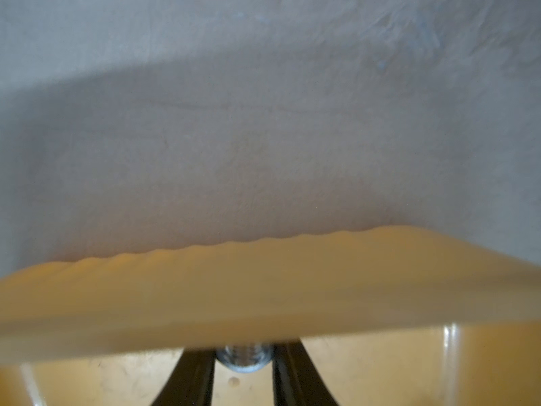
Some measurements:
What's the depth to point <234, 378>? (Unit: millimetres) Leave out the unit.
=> 117
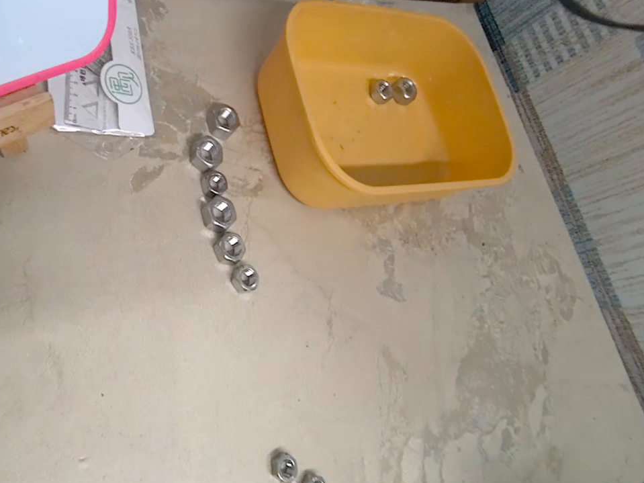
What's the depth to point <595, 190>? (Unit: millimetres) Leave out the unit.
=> 696
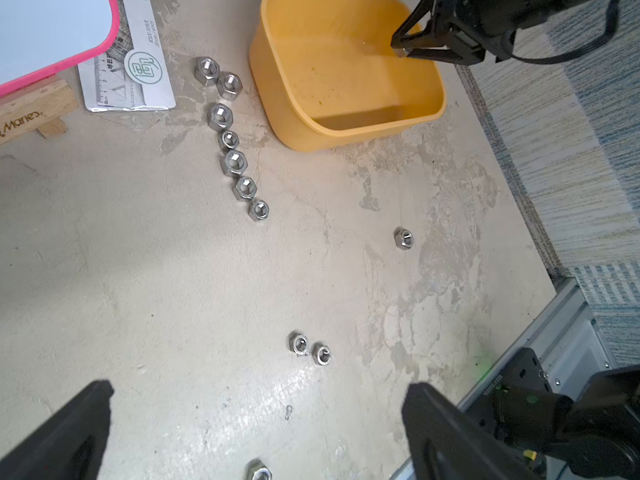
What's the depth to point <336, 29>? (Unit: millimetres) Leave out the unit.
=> 390
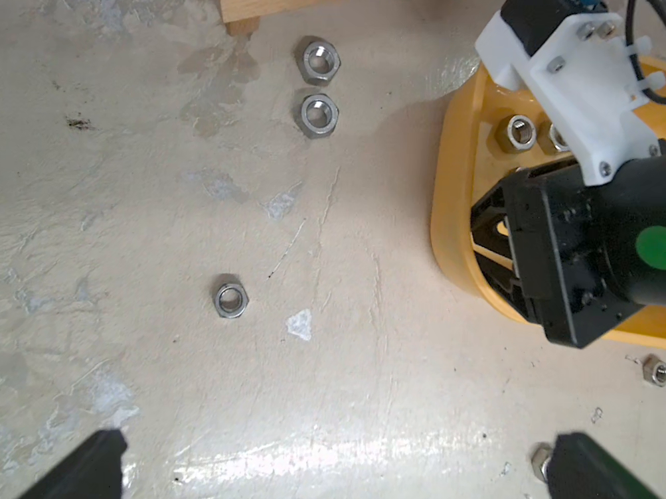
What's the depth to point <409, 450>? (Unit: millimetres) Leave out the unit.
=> 293
